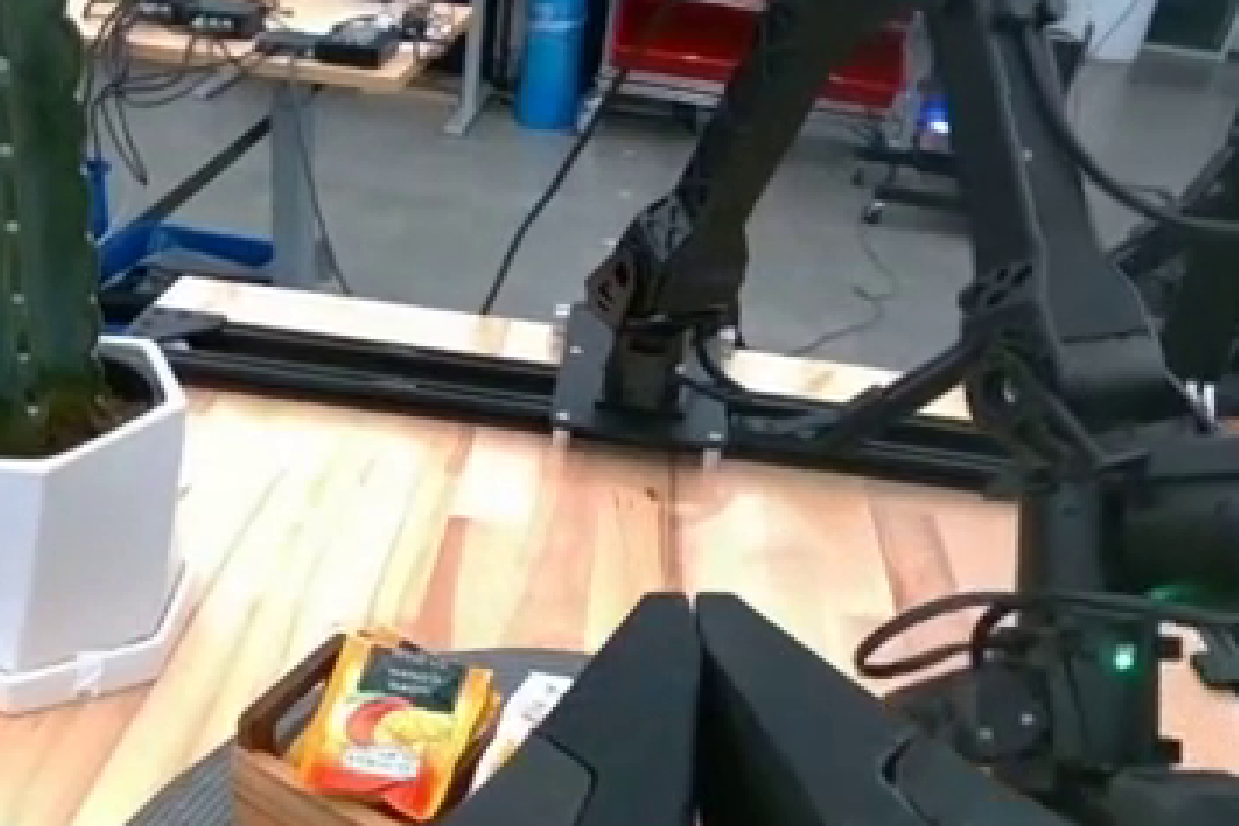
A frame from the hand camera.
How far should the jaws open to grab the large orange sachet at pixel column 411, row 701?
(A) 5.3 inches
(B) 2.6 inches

B

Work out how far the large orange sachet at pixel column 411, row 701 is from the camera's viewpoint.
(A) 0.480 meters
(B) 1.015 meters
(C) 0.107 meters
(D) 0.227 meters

A

